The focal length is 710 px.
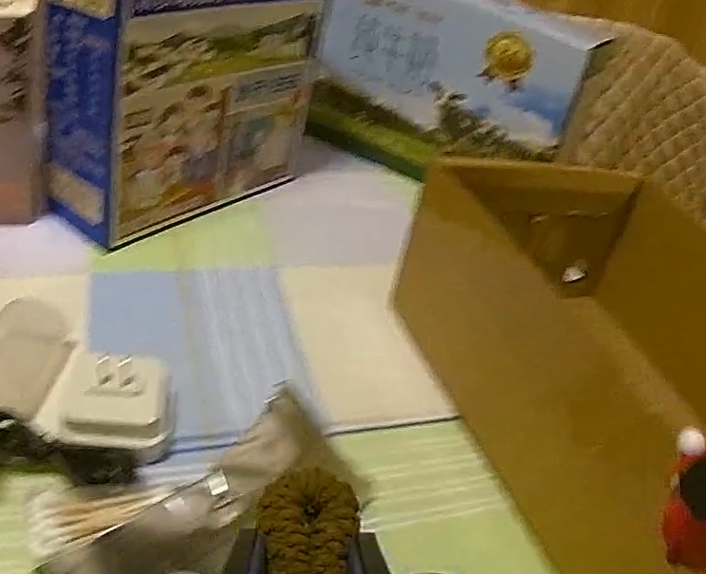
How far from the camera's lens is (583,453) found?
0.345m

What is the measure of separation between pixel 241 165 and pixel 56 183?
161 millimetres

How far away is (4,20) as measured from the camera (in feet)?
1.424

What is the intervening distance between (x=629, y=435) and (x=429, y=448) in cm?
15.2

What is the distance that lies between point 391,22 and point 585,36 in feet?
0.630

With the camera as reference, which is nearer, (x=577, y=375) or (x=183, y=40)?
(x=577, y=375)

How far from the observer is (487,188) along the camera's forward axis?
0.504 meters

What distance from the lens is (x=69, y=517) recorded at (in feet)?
1.018

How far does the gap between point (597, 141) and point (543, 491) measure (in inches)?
24.99

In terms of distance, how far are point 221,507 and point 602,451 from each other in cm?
18.7

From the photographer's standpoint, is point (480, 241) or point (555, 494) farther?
point (480, 241)

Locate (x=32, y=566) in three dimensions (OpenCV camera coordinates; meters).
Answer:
(-0.158, 0.135, 0.305)

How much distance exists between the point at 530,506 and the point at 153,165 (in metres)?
0.363

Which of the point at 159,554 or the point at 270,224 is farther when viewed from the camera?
the point at 270,224

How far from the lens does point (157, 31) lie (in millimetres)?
457

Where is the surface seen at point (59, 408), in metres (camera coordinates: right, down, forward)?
(-0.174, 0.069, 0.391)

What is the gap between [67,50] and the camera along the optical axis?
46.6 centimetres

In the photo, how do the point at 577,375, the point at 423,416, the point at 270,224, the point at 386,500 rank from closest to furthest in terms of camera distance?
1. the point at 577,375
2. the point at 386,500
3. the point at 423,416
4. the point at 270,224

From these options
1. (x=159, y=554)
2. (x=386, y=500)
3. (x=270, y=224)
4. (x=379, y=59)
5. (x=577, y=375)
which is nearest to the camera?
(x=159, y=554)

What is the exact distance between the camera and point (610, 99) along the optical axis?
0.867 m

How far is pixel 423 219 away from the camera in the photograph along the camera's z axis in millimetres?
490

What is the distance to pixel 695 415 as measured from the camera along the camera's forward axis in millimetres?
517

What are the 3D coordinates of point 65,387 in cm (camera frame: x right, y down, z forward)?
(-17.7, 5.9, 40.8)
